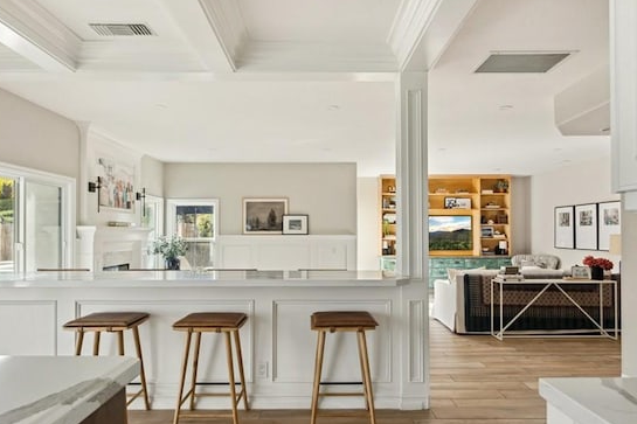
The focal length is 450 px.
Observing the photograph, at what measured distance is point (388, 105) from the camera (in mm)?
4702

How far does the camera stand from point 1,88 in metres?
4.04

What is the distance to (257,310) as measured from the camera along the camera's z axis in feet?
10.7

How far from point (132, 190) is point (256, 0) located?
16.1 feet

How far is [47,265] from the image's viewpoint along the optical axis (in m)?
4.88

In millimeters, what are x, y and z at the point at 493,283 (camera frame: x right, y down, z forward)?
(2142, 872, 5503)

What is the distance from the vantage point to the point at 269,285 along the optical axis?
3129 millimetres

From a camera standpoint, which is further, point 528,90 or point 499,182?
point 499,182

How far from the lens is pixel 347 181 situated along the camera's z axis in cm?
846

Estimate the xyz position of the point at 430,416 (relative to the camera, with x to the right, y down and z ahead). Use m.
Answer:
(0.78, 1.42, 3.11)

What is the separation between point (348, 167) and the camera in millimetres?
8476

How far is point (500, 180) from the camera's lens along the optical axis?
10.4 meters

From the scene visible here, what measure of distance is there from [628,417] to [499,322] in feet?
16.6

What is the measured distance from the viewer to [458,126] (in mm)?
5559

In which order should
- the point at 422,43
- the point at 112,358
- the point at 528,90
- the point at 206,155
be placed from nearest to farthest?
the point at 112,358 → the point at 422,43 → the point at 528,90 → the point at 206,155

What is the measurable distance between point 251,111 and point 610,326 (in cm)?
504

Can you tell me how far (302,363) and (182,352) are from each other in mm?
874

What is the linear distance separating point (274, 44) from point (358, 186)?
739cm

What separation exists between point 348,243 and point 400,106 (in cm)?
514

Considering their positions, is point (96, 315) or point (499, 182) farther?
point (499, 182)

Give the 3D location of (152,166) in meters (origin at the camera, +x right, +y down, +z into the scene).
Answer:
(-2.89, -0.79, 7.89)

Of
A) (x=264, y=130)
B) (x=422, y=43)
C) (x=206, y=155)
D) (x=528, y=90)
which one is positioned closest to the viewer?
(x=422, y=43)

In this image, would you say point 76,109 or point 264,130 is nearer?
point 76,109
